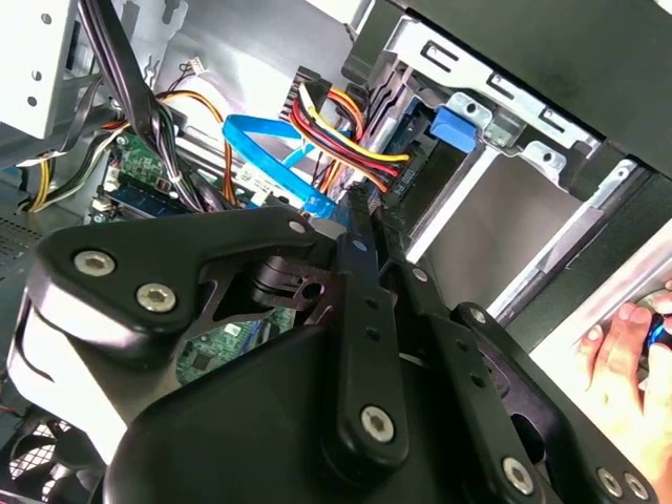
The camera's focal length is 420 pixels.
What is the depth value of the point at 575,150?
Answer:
15.0 centimetres
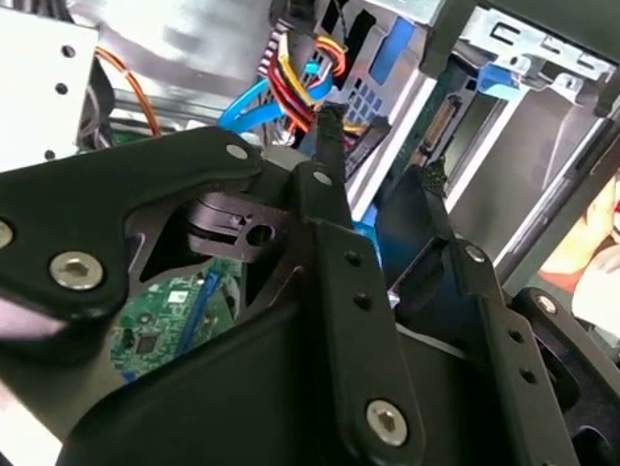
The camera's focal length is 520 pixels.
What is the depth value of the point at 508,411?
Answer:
7.7 centimetres
